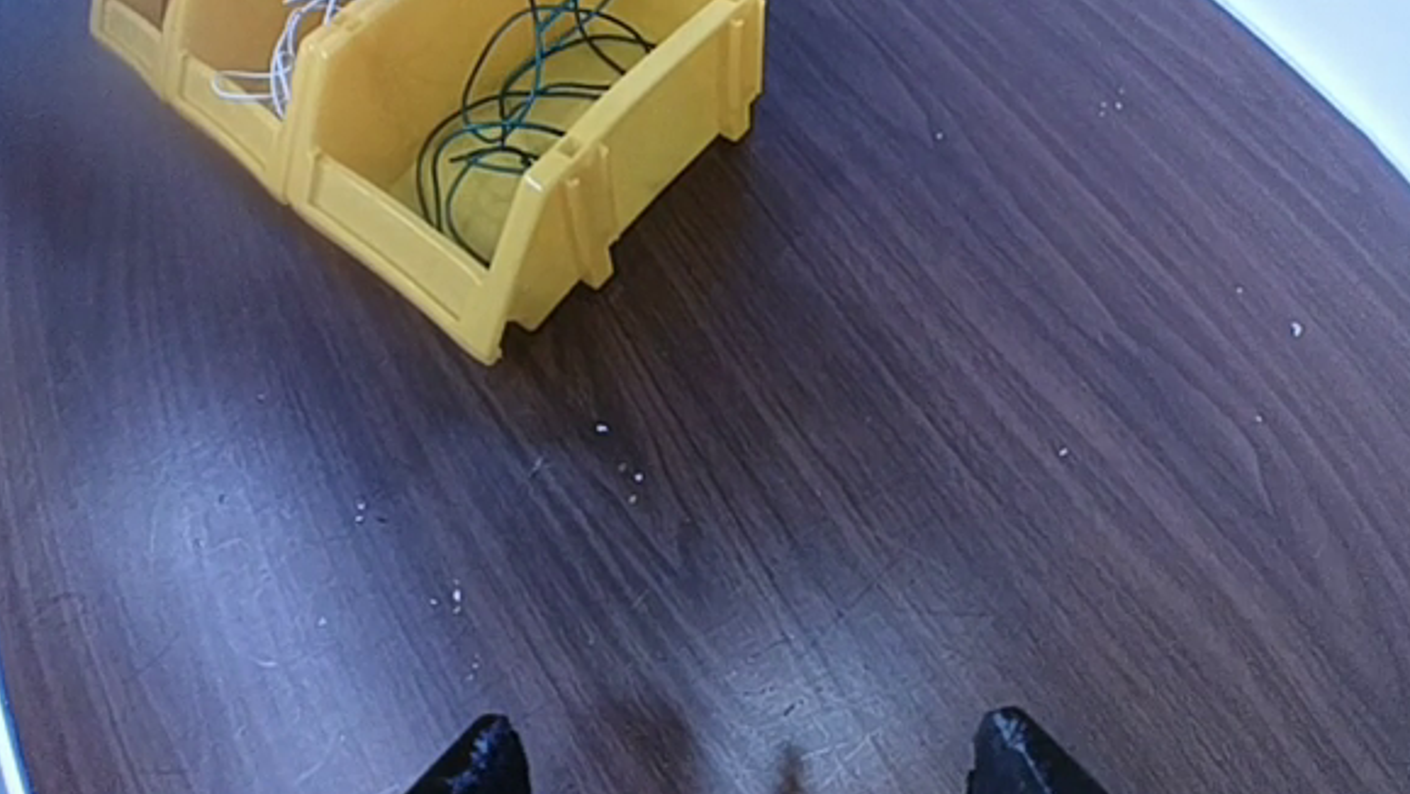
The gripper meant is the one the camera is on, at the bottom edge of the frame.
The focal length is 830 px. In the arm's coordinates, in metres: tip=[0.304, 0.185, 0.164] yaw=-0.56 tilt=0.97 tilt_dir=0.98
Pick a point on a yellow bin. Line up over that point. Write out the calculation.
Yellow bin: at (376, 79)
Where the gripper would land: (733, 774)
Offset right in the image: about -0.136 m
Offset up in the image: about 0.230 m
Image right, in the arm's axes = (cos(yaw), sin(yaw)) = (cos(-0.56), sin(-0.56)) = (0.847, -0.531)
Image up, in the arm's axes = (-sin(yaw), cos(yaw)) = (0.531, 0.847)
Move = offset right * image right + offset up * image up = -0.136 * (0.847, -0.531) + 0.230 * (0.531, 0.847) = (0.007, 0.267) m
Target = tip + move = (0.304, 0.185) + (0.007, 0.267) = (0.311, 0.452) m
Distance to move = sqrt(0.007^2 + 0.267^2) = 0.267 m
Lined up already (within 0.02 m)? 0.267 >= 0.02, so no
